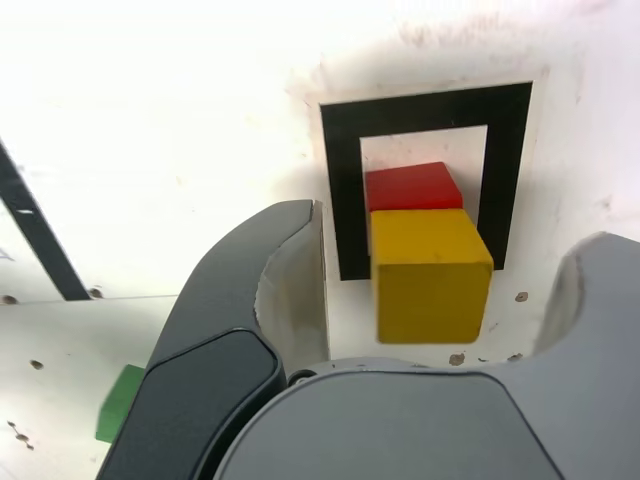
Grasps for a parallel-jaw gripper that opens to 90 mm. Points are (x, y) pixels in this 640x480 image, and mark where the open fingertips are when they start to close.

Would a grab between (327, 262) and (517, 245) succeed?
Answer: Yes

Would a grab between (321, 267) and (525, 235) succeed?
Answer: Yes

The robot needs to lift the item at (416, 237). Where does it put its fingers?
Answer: [[344, 262], [495, 255]]

